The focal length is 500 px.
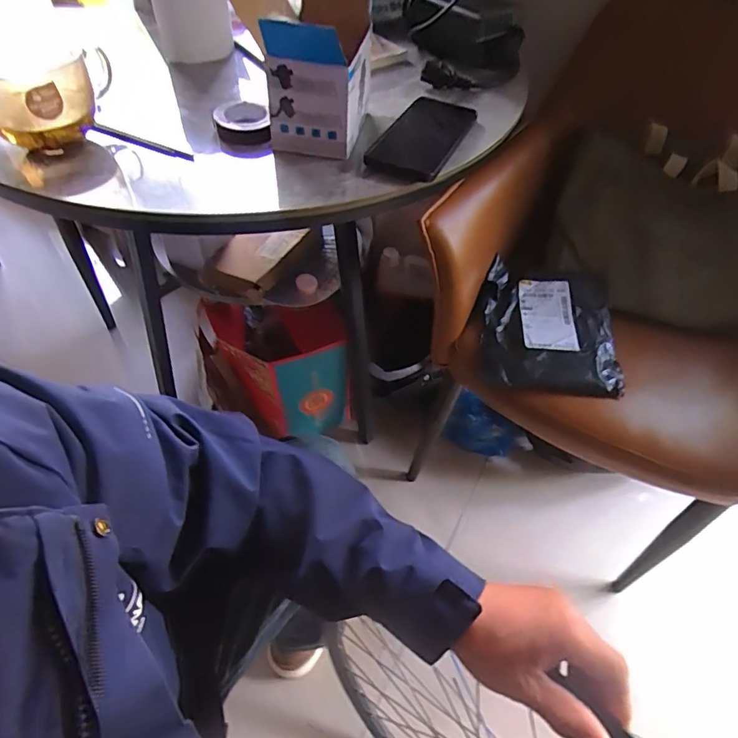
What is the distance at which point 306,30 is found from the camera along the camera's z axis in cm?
41.7

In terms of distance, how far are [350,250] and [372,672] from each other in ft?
1.973

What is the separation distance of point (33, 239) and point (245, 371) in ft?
5.525

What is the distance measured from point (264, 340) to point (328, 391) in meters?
0.180

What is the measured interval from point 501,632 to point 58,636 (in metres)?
0.283

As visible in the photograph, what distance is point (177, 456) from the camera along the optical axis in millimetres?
367

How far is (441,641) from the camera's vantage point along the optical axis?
1.238ft

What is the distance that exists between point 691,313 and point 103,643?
82.4 centimetres

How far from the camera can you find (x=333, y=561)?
0.390 metres

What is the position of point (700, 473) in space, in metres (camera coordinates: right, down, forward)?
(0.414, 0.130, 0.620)

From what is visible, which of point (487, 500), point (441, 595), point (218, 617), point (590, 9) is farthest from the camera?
point (487, 500)

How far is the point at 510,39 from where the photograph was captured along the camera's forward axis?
0.609 m

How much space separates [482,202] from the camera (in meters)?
0.687

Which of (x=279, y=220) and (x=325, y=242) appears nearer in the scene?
(x=279, y=220)

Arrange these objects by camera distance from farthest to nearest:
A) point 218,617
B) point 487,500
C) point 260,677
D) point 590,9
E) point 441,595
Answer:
point 487,500, point 260,677, point 590,9, point 218,617, point 441,595

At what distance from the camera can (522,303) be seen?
2.415 ft

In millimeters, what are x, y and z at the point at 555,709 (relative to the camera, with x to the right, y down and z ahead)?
(129, 234, 343)

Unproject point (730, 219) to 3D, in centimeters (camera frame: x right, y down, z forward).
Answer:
(54.3, -22.6, 74.9)

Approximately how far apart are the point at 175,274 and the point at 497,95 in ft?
1.838

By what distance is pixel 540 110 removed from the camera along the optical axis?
2.350 ft

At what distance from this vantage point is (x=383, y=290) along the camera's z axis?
1.271 meters

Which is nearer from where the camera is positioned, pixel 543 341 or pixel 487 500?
pixel 543 341

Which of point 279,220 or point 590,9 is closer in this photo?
point 279,220
